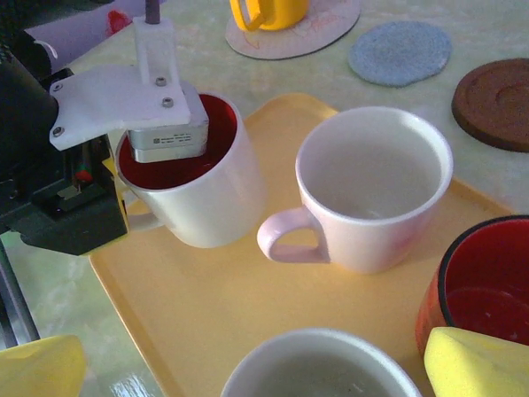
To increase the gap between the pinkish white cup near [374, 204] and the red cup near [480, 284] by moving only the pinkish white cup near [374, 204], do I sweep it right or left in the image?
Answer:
left
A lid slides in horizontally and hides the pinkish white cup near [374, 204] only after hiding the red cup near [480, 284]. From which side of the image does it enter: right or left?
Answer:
right
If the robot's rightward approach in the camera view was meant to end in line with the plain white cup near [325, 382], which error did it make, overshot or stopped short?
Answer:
stopped short
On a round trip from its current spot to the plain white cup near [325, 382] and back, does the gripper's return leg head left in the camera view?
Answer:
yes
